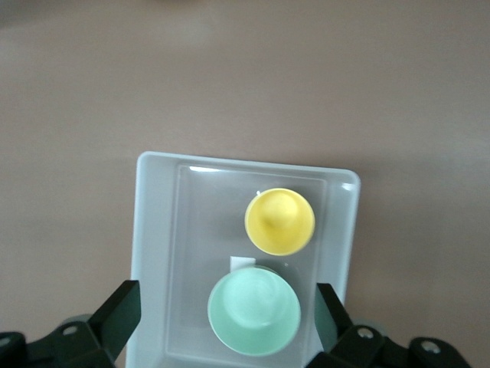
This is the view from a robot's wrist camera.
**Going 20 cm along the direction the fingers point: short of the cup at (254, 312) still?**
yes

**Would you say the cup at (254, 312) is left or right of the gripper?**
right

